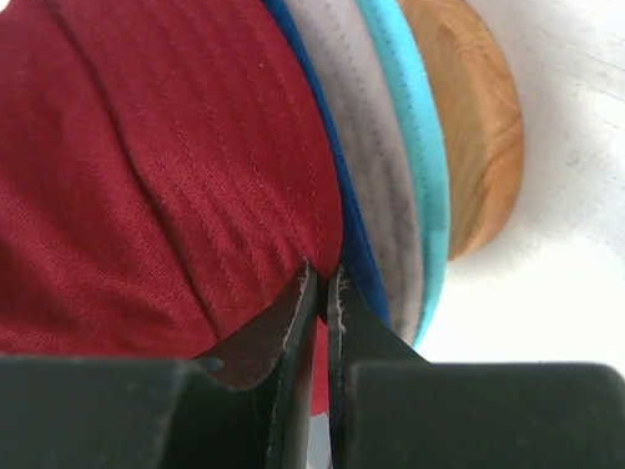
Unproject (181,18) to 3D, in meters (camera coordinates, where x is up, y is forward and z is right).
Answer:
(0.065, 0.147, -0.039)

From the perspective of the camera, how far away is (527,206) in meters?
0.221

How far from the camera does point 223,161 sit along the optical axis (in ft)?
0.483

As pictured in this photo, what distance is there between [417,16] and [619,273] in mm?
139

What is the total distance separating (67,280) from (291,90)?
0.301 feet

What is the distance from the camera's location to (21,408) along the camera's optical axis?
0.033 meters

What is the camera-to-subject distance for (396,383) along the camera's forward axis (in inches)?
1.26

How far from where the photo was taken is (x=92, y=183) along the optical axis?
0.513ft

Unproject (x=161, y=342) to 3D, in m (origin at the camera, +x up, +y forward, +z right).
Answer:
(-0.035, 0.165, -0.049)

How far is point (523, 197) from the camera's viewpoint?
221 mm

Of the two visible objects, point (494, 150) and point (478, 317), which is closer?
point (494, 150)

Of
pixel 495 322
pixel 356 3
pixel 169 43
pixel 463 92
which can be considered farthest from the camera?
pixel 495 322

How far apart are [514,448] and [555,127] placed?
0.192m

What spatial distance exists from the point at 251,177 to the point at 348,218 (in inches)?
1.23

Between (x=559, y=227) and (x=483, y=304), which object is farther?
(x=483, y=304)

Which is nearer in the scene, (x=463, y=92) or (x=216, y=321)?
(x=216, y=321)

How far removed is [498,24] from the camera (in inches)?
7.86

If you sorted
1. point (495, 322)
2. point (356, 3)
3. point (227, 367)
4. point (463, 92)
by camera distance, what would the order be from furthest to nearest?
point (495, 322) → point (463, 92) → point (356, 3) → point (227, 367)

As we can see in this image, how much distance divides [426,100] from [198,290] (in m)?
0.090

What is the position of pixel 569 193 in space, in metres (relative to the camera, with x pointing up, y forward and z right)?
(0.017, 0.197, 0.108)

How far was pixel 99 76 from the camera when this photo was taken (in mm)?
155

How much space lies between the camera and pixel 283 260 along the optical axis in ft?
0.491

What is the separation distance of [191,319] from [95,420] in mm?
133
